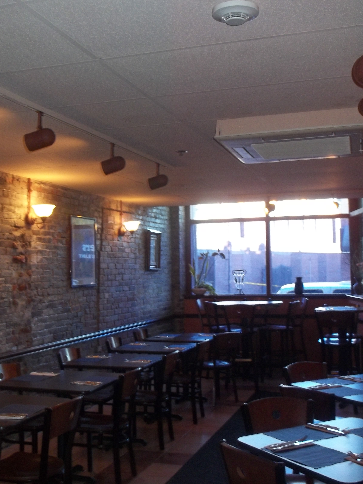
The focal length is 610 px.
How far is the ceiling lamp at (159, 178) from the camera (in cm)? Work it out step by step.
Opposite edges: (156, 163), (168, 182)
Physical span: about 17.9 cm
Apparent span = sqrt((168 - 156)^2 + (182 - 163)^2) = 22 px
Depth = focal length * physical span / apparent span = 610 * 17.9 / 22 = 496.3 cm
